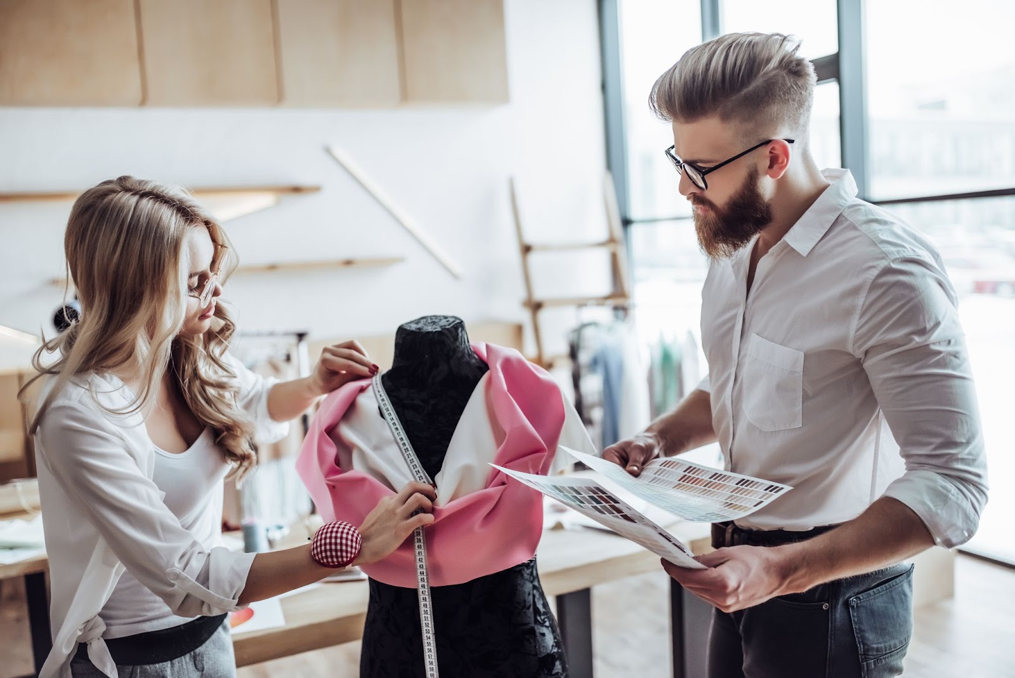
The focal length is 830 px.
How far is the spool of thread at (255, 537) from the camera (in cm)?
219.1
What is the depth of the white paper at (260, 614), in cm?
181.0
